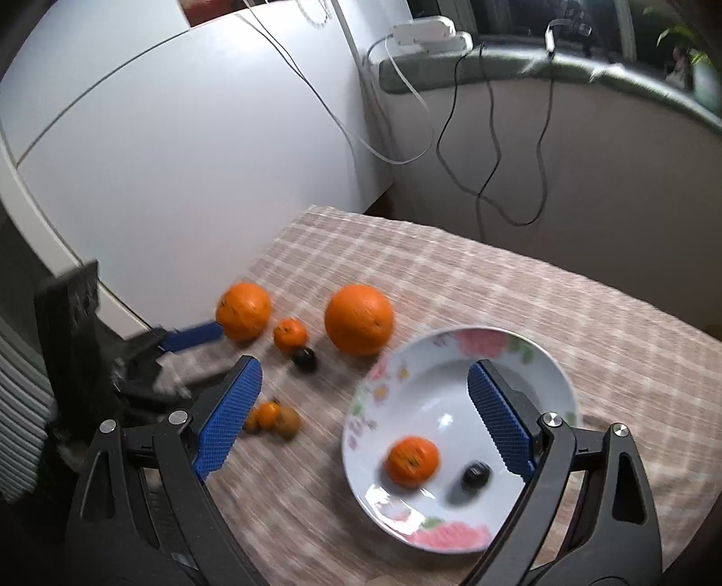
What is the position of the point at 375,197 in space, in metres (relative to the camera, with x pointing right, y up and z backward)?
(0.032, 0.216, -0.659)

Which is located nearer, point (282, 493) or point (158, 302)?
point (282, 493)

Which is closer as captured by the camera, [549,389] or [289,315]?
[549,389]

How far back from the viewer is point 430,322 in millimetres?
268

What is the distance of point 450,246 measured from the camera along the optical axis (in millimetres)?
323

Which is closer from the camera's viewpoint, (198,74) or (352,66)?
(198,74)

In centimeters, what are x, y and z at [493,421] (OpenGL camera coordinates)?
(4.7, -4.9, -8.3)

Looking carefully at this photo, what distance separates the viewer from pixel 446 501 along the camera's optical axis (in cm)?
15.2

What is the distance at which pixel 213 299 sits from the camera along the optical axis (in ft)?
1.363

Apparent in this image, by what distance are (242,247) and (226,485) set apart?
35.9 cm

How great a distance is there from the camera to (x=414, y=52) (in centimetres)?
41.2

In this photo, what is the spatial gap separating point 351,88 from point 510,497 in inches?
26.69

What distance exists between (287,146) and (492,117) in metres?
0.364

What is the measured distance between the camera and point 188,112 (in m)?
0.280

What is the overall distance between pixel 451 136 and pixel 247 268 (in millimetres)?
446

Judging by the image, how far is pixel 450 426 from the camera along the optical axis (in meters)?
0.194

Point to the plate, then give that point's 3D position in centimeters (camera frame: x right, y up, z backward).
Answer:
(532, 356), at (13.4, -5.6, -18.4)

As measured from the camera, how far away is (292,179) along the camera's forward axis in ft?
1.529
